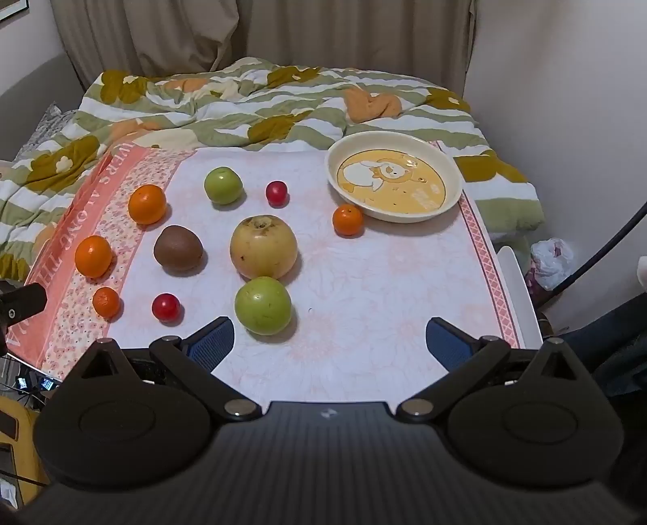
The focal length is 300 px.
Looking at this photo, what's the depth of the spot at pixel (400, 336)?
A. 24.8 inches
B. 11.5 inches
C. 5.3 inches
B
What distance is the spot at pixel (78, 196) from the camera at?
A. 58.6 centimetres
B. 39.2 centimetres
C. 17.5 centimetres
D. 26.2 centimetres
B
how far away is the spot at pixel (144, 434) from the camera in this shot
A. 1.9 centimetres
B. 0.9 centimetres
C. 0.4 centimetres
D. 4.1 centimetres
D
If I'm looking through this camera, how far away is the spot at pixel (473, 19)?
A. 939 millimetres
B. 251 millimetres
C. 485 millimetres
A
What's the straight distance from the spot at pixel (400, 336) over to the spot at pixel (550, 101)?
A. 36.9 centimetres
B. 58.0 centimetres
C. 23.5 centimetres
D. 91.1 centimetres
D
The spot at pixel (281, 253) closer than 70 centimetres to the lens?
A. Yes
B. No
A
